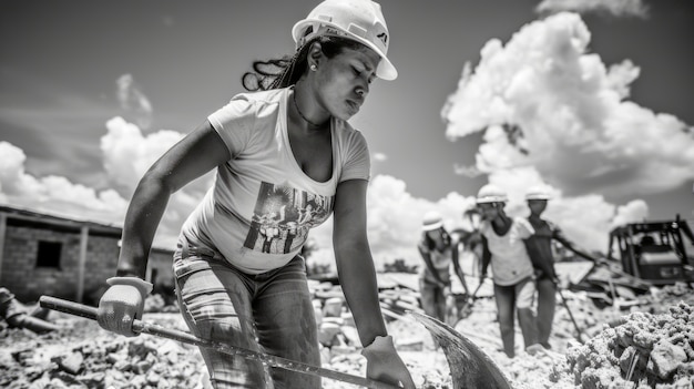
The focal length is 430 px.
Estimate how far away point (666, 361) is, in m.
1.658
